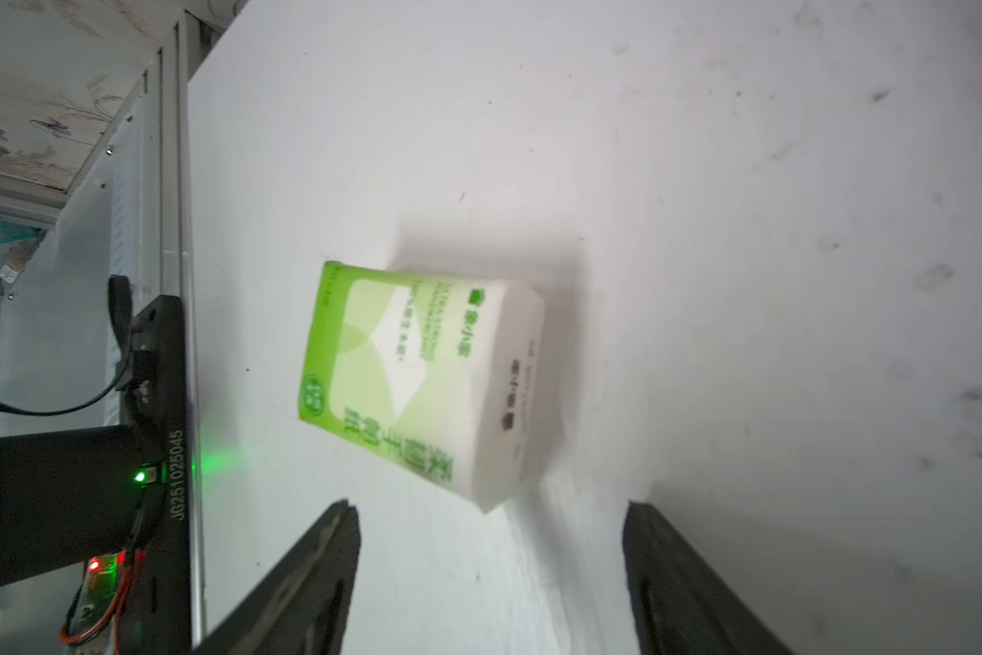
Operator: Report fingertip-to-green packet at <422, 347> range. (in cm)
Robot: About 4.4 centimeters straight-line.
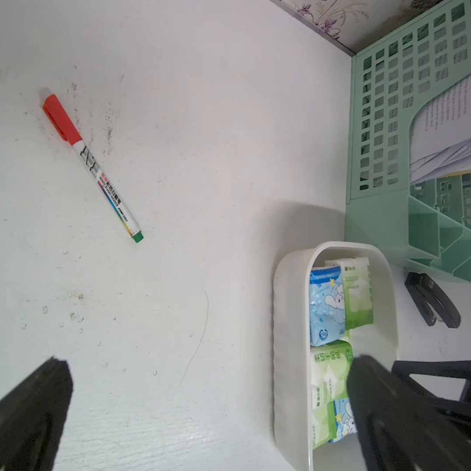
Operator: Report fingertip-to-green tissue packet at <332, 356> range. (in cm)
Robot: About 27.6 centimeters straight-line.
